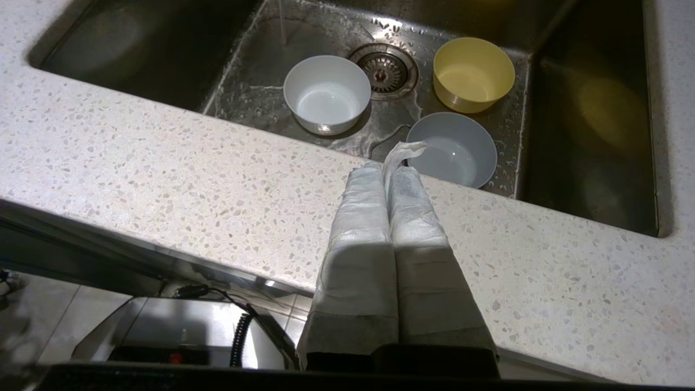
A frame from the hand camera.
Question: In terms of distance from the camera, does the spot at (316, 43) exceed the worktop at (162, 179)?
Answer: Yes

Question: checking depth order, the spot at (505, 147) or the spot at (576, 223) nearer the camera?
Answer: spot at (576, 223)

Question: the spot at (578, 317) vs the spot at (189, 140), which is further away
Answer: spot at (189, 140)

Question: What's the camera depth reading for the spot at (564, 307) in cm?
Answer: 21

